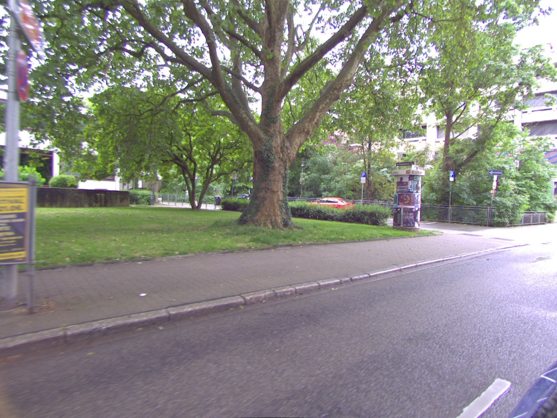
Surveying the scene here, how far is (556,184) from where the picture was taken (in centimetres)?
3310

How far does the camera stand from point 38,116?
42.6 feet

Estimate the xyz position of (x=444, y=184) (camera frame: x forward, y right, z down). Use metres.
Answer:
(25.01, 11.90, -1.72)

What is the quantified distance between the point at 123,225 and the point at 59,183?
1481cm

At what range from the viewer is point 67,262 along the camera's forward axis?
642 cm

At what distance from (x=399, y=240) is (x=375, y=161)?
22.4 metres

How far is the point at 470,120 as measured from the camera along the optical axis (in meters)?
25.1

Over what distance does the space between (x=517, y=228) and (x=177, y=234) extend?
2047 cm

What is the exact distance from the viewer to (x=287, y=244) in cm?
976

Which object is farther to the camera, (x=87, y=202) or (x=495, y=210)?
(x=87, y=202)

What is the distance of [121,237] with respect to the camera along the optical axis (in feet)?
30.3

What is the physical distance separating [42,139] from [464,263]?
16.1 m

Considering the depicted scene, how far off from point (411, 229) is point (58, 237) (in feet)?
44.9

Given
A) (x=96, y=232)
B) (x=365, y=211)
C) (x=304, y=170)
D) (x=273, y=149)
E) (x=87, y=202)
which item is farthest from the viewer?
(x=304, y=170)

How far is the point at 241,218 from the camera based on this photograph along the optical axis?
11933 millimetres

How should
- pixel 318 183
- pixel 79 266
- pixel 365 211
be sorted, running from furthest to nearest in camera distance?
pixel 318 183, pixel 365 211, pixel 79 266

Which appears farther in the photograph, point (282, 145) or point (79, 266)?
point (282, 145)

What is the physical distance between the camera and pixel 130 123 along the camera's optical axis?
16.3 meters

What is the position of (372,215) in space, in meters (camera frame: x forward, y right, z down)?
(20.22, 5.48, 0.38)

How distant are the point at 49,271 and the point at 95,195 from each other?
2107 cm

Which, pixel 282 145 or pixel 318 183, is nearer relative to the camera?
pixel 282 145

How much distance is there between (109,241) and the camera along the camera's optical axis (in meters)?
8.38

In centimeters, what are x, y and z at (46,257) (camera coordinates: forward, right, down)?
(655, -443, 89)
